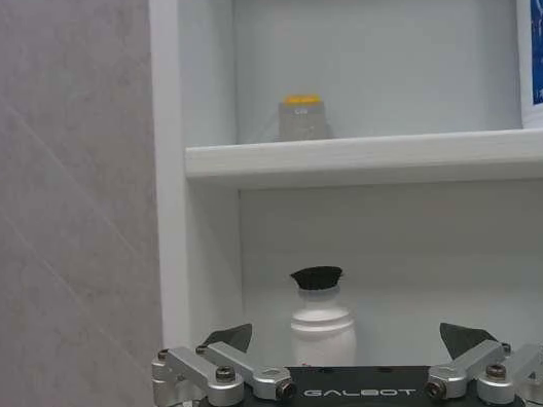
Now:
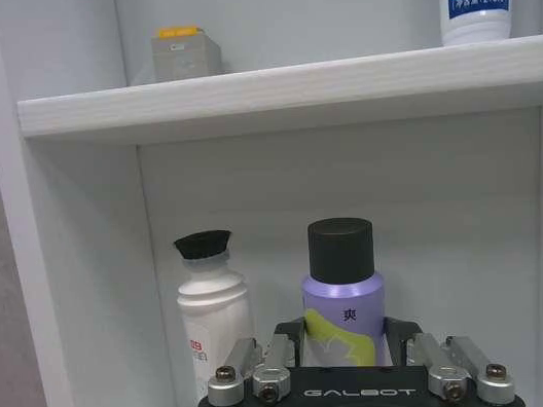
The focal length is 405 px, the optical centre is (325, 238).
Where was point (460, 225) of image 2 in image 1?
[525, 273]
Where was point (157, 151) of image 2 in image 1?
[257, 196]
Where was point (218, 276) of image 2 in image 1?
[329, 307]
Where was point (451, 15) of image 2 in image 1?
[535, 102]
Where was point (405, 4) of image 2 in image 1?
[485, 90]
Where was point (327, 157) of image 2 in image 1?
[411, 209]
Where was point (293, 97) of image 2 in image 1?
[425, 159]
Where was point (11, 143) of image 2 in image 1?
[175, 181]
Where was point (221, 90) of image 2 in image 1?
[364, 150]
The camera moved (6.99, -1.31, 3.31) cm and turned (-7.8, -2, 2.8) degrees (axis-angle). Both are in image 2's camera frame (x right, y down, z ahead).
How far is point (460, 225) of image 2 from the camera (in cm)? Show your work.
In image 1: (525, 273)
Lens distortion: small
Without the rotation = (525, 273) rotated by (7.8, 2, -2.8) degrees = (543, 208)
Disparity in x = 543 - 460 = 83 px
Pixels from centre = 543 - 325 = 218 px
Depth = (focal length · move right - pixels from centre · move ahead) / disparity = (405 · 6.99 - 218 · 3.31) / 83 = (2830.95 - 721.58) / 83 = 2109.37 / 83 = 25.4 cm
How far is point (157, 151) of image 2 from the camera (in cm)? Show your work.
In image 1: (257, 196)
Lens distortion: small
Without the rotation = (257, 196) rotated by (7.8, 2, -2.8) degrees = (267, 143)
Disparity in x = 267 - 157 = 110 px
Pixels from centre = 267 - 325 = -58 px
Depth = (focal length · move right - pixels from centre · move ahead) / disparity = (405 · 6.99 - (-58) · 3.31) / 110 = (2830.95 - (-191.98)) / 110 = 3022.93 / 110 = 27.5 cm
